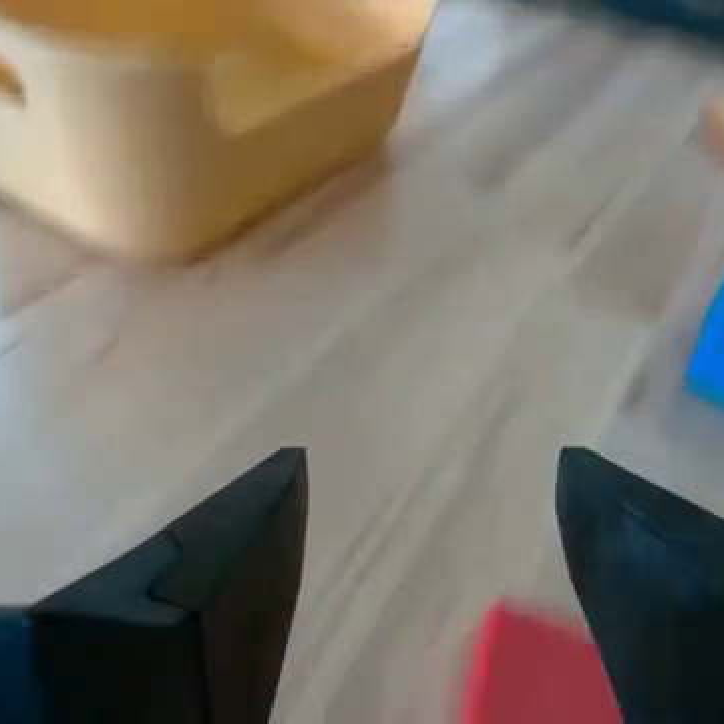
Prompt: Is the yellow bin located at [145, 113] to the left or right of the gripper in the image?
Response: Left.

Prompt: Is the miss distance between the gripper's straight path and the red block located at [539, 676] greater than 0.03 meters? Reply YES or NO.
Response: YES.

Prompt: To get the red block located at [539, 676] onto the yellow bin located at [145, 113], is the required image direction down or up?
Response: Up.

